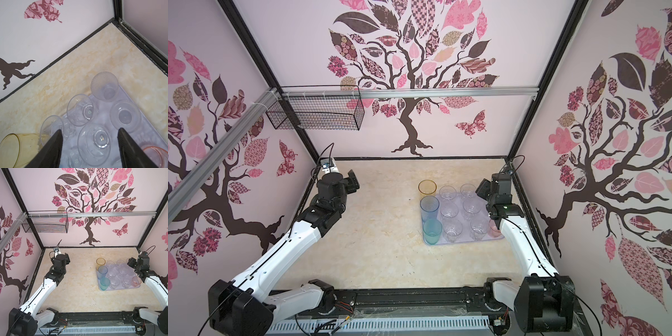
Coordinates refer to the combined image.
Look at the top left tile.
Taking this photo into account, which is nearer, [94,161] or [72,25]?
[94,161]

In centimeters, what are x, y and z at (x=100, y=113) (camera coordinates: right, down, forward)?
(6.0, 9.5, 33.0)

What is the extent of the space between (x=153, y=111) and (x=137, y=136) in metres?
0.08

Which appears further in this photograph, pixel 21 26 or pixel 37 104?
pixel 37 104

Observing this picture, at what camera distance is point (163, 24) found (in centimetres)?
28.5

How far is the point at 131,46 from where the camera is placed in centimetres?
36.3

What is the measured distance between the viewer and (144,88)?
298mm

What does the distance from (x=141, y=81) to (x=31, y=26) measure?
1.569ft

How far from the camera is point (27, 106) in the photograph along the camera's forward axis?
1.599 feet

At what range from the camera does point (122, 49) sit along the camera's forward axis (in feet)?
1.23

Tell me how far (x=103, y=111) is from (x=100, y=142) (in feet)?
0.29

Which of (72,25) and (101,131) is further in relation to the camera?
(72,25)

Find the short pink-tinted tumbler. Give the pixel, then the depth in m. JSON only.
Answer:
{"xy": [163, 155], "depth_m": 0.232}

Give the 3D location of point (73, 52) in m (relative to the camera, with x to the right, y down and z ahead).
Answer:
(-0.050, -0.154, 0.482)

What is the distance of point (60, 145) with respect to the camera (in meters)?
0.09

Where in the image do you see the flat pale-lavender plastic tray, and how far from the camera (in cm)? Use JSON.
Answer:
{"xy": [103, 117], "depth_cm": 32.3}

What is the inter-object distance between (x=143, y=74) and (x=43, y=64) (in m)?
0.50

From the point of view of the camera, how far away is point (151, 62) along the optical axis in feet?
1.03

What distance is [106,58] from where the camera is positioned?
39.5 centimetres
